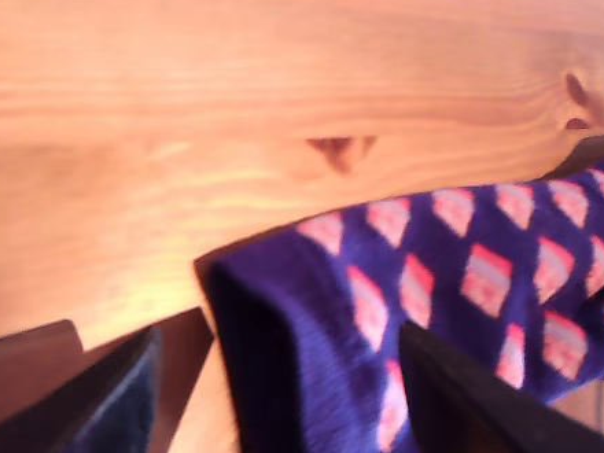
Q1. closer to camera: pixel x=353, y=326 or pixel x=531, y=76?
Options: pixel x=353, y=326 | pixel x=531, y=76
A1. pixel x=353, y=326

Q2. Give me the depth of pixel x=306, y=317.
Options: 24 centimetres | 35 centimetres | 17 centimetres | 11 centimetres
A2. 17 centimetres

Q3. If I'm looking through this camera, how far away is pixel x=199, y=55?
Options: 18 centimetres | 122 centimetres | 65 centimetres | 35 centimetres
A3. 18 centimetres

Q4. Along the viewing direction, how far away is pixel x=313, y=115?
Options: 36 centimetres | 20 centimetres
A4. 20 centimetres

Q5. Pixel x=89, y=223 is how far from the camera?
Options: 16 centimetres | 31 centimetres
A5. 16 centimetres

Q6. What's the depth to pixel x=206, y=155?
Options: 56 centimetres | 10 centimetres | 32 centimetres | 18 centimetres
A6. 18 centimetres

Q7. Between pixel x=206, y=155 and pixel x=306, y=317, how far is it?
Options: 3 centimetres | 6 centimetres
A7. 6 centimetres

